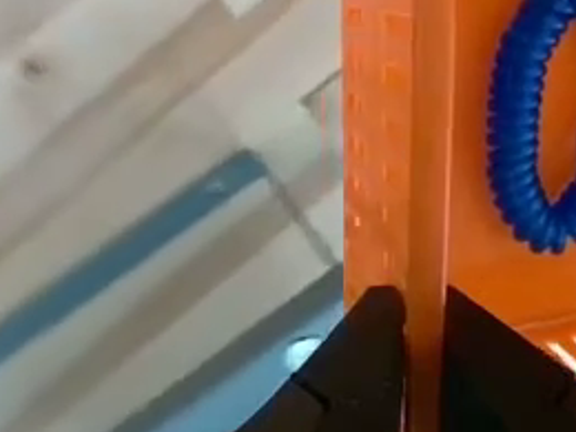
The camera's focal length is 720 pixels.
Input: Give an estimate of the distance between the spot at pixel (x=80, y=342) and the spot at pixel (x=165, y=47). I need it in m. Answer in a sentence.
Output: I get 0.14 m.
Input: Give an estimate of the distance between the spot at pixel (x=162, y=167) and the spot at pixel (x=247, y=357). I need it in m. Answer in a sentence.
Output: I get 0.10 m.
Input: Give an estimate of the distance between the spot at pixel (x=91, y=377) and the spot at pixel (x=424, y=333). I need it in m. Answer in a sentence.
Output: I get 0.28 m.
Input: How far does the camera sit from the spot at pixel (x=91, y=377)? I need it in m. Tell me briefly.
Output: About 0.34 m.
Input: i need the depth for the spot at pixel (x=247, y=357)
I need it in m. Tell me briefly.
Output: 0.35 m, roughly.
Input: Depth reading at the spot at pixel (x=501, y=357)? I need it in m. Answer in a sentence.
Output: I'd say 0.08 m.
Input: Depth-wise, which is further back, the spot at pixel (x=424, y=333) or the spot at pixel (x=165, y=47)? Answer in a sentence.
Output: The farther one is the spot at pixel (x=165, y=47).
